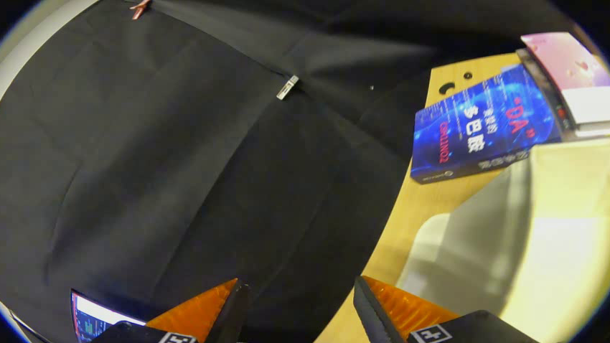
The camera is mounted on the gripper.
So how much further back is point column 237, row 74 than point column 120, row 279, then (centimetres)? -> Around 22.7 cm deeper.
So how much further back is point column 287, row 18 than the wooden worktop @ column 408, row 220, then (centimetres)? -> Around 16.3 cm deeper.
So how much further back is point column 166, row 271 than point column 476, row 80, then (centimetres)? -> Around 11.3 cm deeper.
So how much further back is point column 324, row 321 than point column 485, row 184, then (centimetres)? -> Around 41.6 cm deeper.
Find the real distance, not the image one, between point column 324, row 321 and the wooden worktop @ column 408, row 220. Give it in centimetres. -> It's about 62.7 cm.
